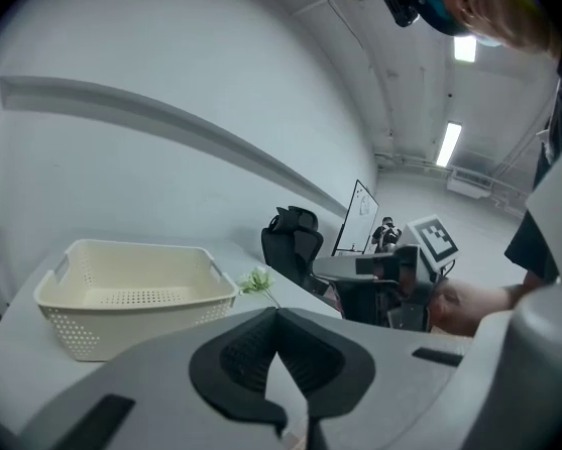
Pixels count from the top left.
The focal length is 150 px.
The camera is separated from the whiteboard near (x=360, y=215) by two hundred six centimetres.
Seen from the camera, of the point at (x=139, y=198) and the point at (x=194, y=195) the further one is the point at (x=194, y=195).
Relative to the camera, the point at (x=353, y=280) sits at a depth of seventeen centimetres.
